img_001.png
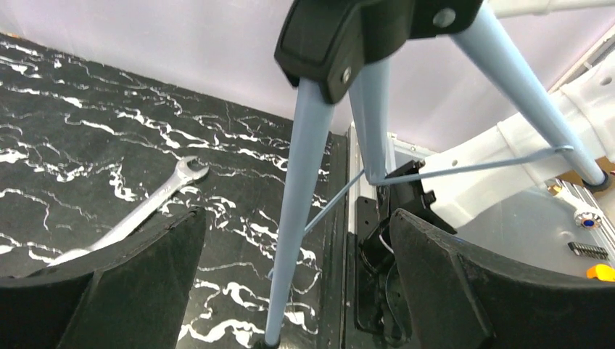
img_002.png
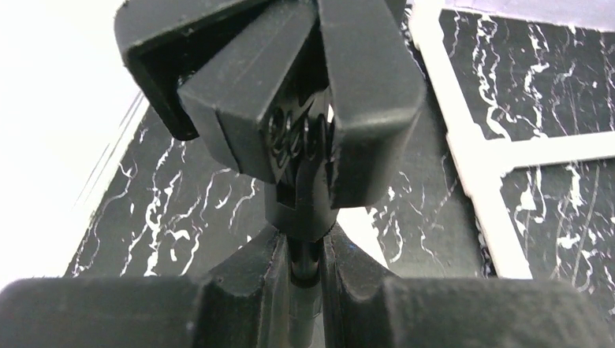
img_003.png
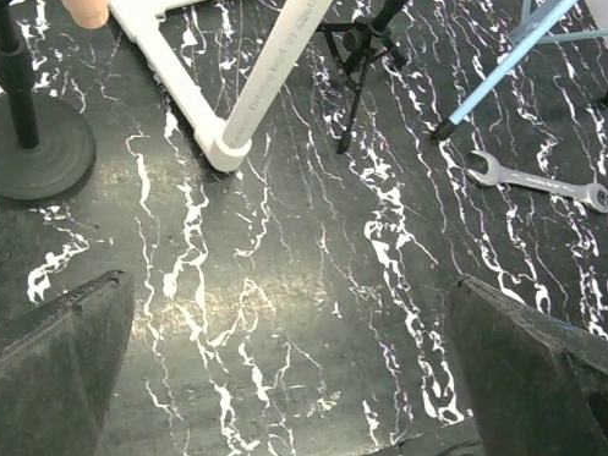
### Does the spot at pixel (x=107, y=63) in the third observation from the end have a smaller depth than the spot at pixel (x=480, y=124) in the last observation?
yes

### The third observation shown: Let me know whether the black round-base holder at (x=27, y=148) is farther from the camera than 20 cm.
yes

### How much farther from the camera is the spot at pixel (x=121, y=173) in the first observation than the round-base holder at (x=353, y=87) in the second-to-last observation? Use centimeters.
35.1 cm

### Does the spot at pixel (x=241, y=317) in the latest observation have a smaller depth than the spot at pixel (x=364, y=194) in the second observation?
no

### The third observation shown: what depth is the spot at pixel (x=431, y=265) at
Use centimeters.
57.4 cm

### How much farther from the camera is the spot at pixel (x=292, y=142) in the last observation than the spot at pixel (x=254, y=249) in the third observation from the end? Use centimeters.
17.6 cm

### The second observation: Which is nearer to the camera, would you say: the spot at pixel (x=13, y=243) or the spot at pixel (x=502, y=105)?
the spot at pixel (x=13, y=243)

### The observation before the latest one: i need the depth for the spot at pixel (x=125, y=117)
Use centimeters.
39.8 cm

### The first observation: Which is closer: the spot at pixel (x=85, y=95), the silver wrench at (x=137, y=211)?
the silver wrench at (x=137, y=211)

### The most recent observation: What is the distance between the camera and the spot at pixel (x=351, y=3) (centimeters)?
66.9 cm

